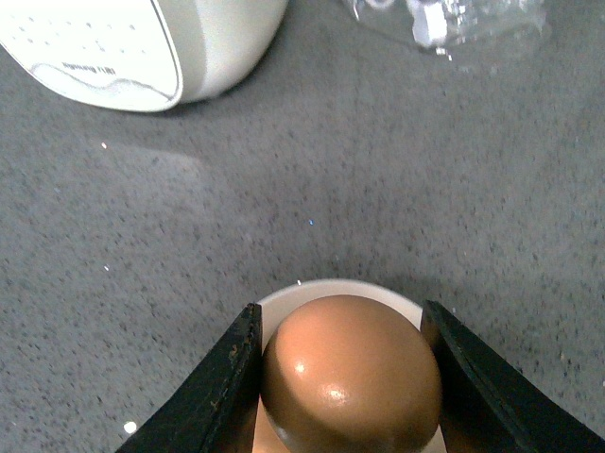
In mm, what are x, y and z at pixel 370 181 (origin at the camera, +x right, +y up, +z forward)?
(46, 34, 262)

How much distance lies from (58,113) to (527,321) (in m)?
0.396

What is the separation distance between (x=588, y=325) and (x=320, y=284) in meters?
0.149

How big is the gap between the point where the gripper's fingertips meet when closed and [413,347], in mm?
24

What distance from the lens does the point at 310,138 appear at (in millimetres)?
288

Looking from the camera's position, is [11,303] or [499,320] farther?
[11,303]

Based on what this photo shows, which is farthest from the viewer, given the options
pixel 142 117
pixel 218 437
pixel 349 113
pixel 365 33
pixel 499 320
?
pixel 365 33

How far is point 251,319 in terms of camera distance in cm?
9.1

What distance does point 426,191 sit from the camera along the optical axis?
0.832 ft

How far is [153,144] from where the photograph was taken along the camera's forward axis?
300 mm

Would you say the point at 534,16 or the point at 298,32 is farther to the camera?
the point at 298,32

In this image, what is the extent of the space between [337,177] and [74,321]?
0.634 ft

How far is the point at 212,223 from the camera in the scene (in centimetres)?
25.6

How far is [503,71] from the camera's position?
0.308 m

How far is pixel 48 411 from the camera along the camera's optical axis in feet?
0.667

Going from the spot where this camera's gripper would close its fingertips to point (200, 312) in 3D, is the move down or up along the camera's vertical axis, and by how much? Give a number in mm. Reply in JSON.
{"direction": "down", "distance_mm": 26}

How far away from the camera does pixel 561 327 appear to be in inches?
7.91

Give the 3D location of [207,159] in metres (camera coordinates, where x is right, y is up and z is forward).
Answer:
(-0.073, 0.054, 0.286)

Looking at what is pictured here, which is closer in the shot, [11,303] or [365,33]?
[11,303]

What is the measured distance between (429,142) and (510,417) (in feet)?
0.790

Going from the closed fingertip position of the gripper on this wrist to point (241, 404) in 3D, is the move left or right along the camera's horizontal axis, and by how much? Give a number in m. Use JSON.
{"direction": "left", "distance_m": 0.021}

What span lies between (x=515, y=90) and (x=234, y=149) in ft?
0.742

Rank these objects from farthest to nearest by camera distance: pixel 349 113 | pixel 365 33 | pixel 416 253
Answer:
pixel 365 33
pixel 349 113
pixel 416 253

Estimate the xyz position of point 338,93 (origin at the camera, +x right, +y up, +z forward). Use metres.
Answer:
(0.029, 0.114, 0.311)

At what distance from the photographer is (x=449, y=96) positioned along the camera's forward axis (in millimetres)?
298

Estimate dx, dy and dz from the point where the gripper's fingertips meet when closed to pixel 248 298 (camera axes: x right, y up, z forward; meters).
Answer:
(-0.041, -0.018, 0.125)

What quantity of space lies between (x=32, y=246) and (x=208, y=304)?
0.141 metres
